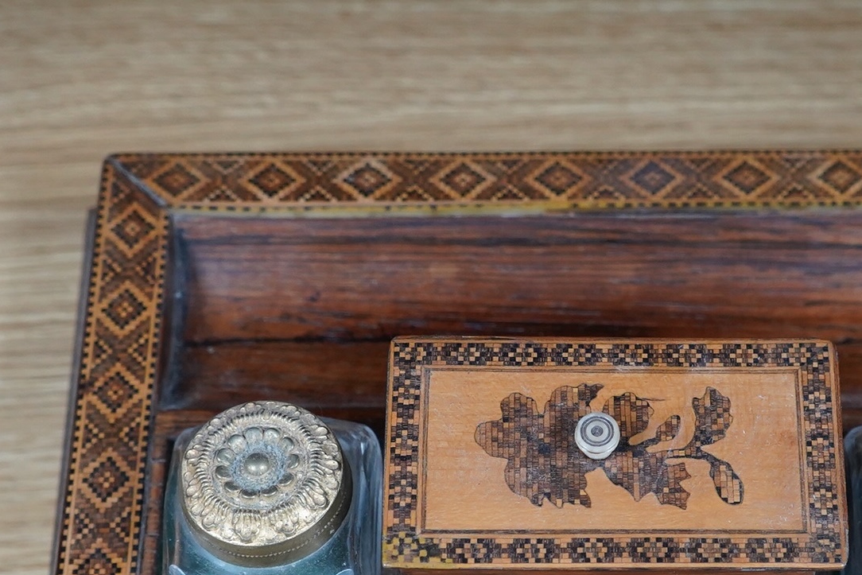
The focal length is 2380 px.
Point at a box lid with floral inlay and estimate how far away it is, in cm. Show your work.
Pixel: (613, 476)
Edge pixels: (386, 480), (841, 476)
Size in pixels = sqrt((841 - 386)**2 + (480 - 476)**2) = 455 px
Real size ~ 10.2 cm
Distance from the camera = focal length * real size / size in pixels = 2380 * 10.2 / 455 = 53.4 cm
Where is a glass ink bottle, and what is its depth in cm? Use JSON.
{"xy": [272, 526], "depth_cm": 52.7}
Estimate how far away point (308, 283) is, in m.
0.60
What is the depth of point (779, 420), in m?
0.54
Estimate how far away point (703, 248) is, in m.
0.60
